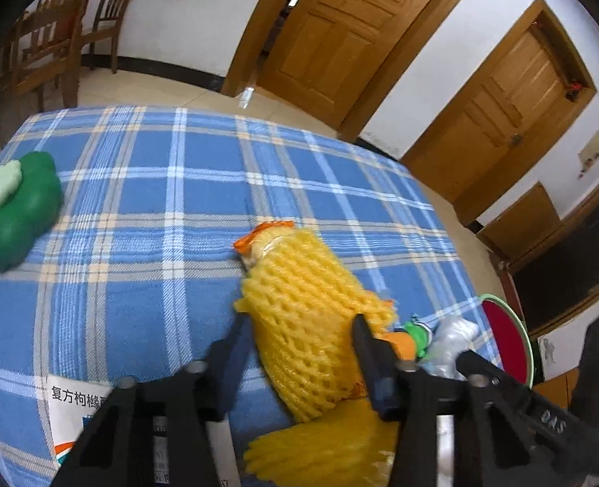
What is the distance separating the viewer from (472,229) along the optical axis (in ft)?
6.355

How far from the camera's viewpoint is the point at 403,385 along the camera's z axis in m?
0.068

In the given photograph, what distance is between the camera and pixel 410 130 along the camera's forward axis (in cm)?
142.3

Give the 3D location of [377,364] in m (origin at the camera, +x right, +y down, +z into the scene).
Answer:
(0.028, 0.043, 0.077)

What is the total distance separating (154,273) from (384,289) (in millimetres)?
166

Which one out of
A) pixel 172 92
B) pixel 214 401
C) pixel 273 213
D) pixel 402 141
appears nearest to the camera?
pixel 214 401

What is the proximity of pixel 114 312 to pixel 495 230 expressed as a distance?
265.3 centimetres

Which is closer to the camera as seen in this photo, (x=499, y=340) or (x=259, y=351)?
(x=259, y=351)

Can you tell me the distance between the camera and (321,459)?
2.28 inches

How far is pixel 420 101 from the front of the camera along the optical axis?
4.102 feet

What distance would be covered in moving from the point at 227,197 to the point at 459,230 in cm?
214.7

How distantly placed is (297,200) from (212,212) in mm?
74

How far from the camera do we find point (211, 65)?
125.3cm

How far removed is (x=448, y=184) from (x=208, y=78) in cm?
210.2

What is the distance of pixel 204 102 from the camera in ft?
4.167

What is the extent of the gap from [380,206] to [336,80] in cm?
166.2

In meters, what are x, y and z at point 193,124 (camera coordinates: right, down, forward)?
(-0.105, -0.118, 0.210)

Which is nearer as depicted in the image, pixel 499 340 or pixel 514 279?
pixel 499 340

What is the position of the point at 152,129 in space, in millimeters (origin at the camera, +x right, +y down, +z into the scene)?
(-137, -108, 185)

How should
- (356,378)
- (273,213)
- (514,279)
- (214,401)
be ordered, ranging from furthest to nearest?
(514,279), (273,213), (356,378), (214,401)

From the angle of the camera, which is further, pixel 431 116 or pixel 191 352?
pixel 431 116

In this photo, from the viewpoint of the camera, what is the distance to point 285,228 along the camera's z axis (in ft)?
0.507

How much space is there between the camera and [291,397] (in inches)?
4.11
